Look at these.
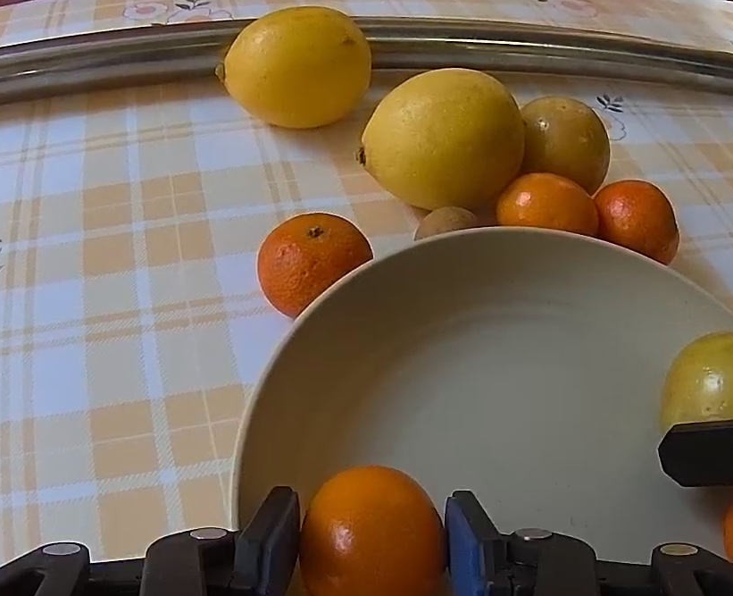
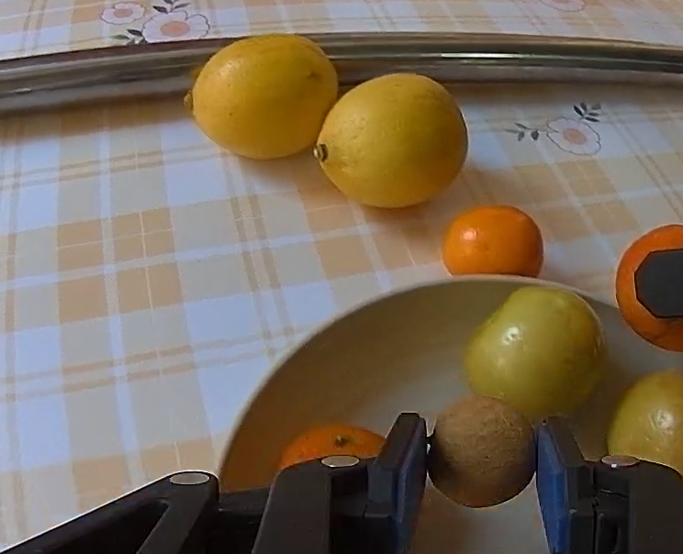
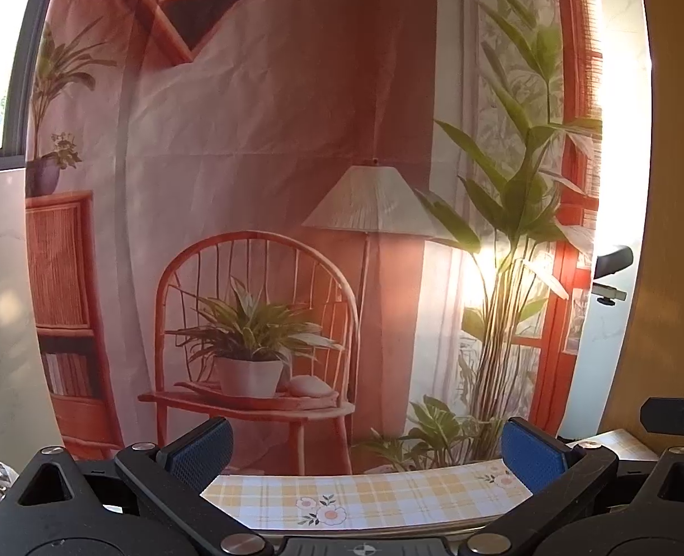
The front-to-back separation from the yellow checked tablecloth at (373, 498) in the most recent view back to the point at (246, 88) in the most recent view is 19.2 cm.
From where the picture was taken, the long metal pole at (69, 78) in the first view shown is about 28.4 cm away.
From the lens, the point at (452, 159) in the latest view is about 73.9 cm away.
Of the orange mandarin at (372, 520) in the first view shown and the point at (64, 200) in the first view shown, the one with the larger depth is the point at (64, 200) in the first view shown.
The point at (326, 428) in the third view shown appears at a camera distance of 84.4 cm.
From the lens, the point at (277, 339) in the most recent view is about 80.2 cm away.
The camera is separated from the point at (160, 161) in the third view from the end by 27.1 cm.
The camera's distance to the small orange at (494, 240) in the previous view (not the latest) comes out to 25.1 cm.
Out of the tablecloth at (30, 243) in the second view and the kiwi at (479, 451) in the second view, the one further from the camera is the tablecloth.
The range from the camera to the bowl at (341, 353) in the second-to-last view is 22.3 cm.
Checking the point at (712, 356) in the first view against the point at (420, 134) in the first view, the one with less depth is the point at (712, 356) in the first view.
